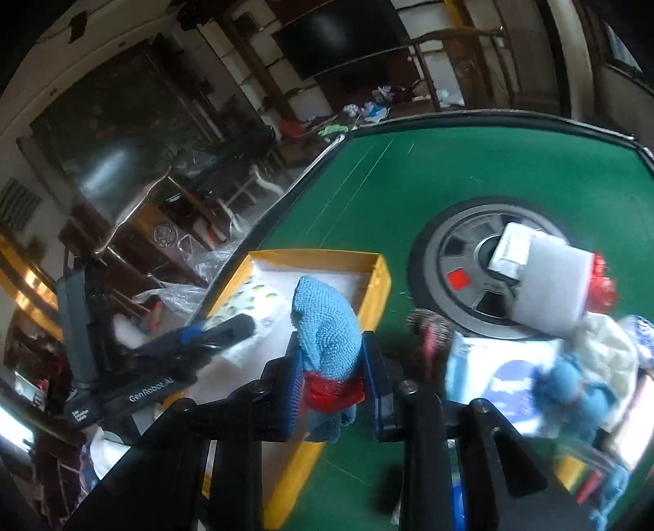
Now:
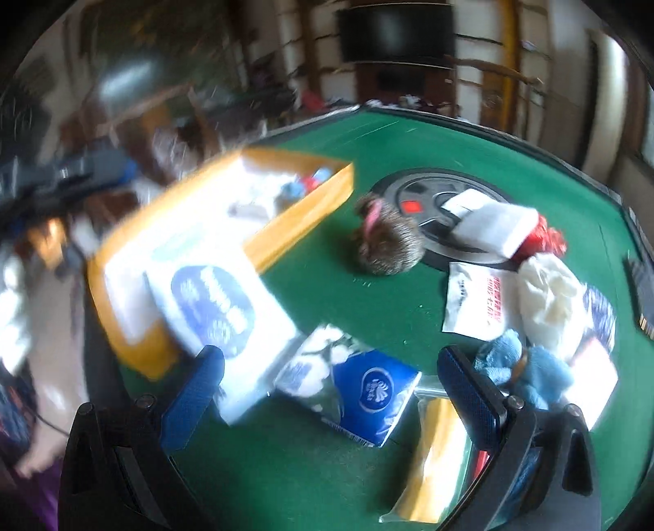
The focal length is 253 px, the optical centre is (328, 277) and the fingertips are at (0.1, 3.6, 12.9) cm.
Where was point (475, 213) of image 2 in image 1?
[529, 273]
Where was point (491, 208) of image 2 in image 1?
[540, 256]
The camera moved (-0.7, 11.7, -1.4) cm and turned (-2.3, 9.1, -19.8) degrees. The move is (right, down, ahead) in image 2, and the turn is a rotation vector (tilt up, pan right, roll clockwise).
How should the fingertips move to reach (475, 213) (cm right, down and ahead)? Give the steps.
Match in image 1: (529, 273)
Lens distortion: too large to triangulate
Depth ≈ 22.9 cm
Right of the camera ≈ 15.6 cm
Down from the camera ≈ -6.8 cm
From the fingertips = (right, down, depth) - fingertips = (15.6, -6.8, 22.9) - (0.1, 3.6, 12.9) = (15.5, -10.4, 10.0) cm
Would the fingertips close on that exact spot? no
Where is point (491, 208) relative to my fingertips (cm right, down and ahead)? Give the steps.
Match in image 1: (540, 256)
Lens distortion: too large to triangulate
Depth ≈ 22.1 cm
Right of the camera ≈ 17.3 cm
Down from the camera ≈ -7.3 cm
From the fingertips = (right, down, depth) - fingertips = (17.3, -7.3, 22.1) - (0.1, 3.6, 12.9) = (17.2, -10.9, 9.2) cm
Would the fingertips close on that exact spot? no
